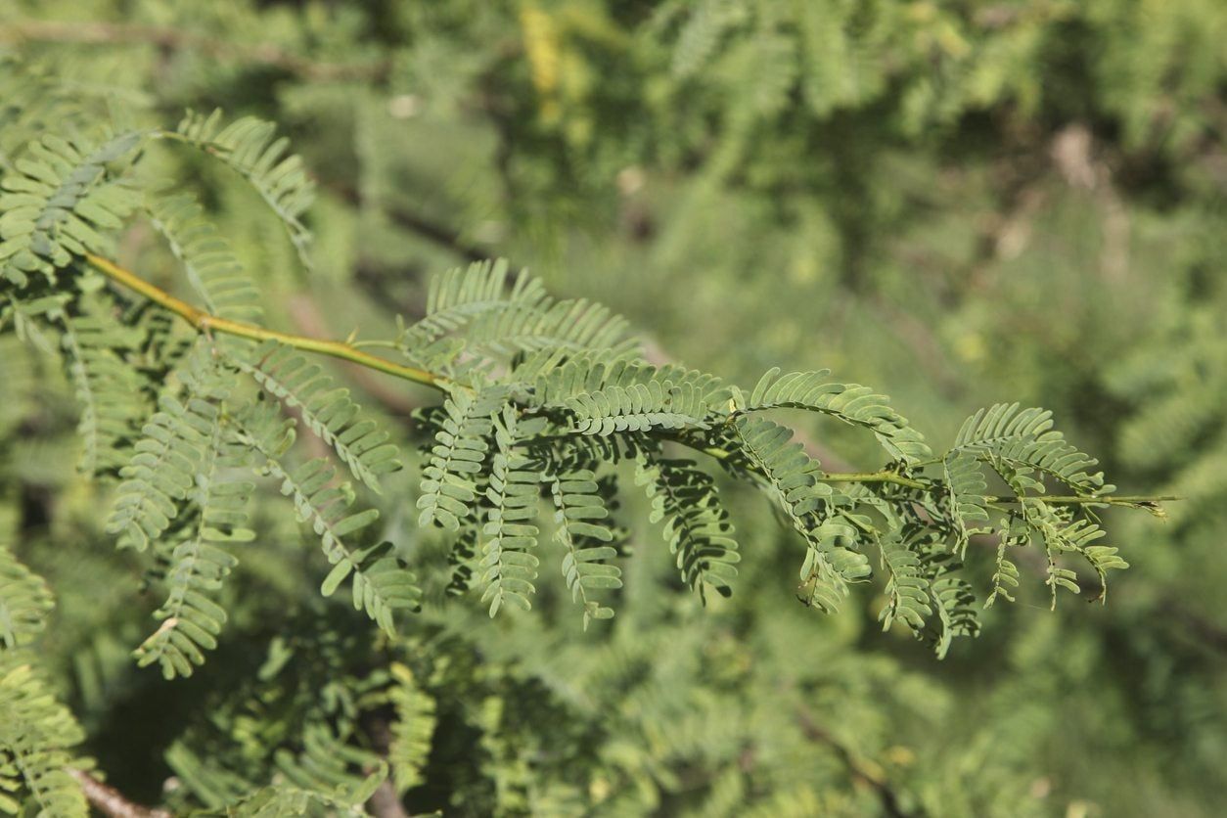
So how long's the mesquite branch at column 438, row 379?
1) 56.6 cm 2) 27.0 cm 3) 39.1 cm
2)
